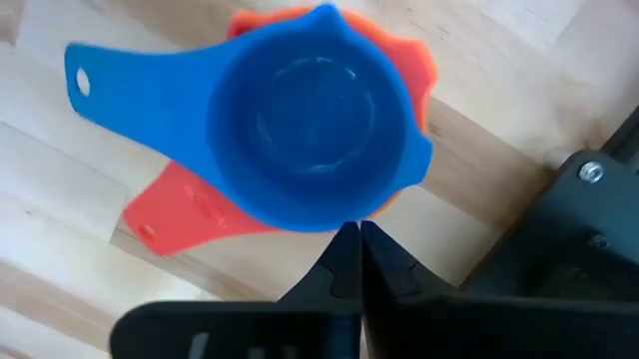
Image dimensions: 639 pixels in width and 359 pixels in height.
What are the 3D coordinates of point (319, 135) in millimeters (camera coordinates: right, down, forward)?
(-2, -24, 164)

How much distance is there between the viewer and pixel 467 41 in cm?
15.7

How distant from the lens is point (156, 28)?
163 millimetres

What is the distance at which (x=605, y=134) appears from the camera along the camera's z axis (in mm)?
167

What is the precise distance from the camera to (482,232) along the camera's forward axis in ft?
0.62

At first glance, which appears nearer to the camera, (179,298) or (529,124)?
(529,124)

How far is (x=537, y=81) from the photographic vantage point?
0.528 ft

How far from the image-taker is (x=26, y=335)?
0.760 ft

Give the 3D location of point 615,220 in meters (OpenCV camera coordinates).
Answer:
(0.137, 0.018, 0.151)

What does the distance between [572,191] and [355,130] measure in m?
0.10

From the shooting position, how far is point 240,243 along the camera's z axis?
20.0cm

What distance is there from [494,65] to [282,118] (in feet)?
0.36

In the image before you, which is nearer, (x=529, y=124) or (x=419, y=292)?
(x=419, y=292)

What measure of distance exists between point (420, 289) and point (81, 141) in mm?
204

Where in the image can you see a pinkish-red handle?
(180,209)

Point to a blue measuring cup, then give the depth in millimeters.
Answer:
(310, 130), 163 millimeters

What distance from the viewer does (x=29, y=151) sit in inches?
7.39

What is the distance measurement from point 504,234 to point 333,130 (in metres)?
0.10
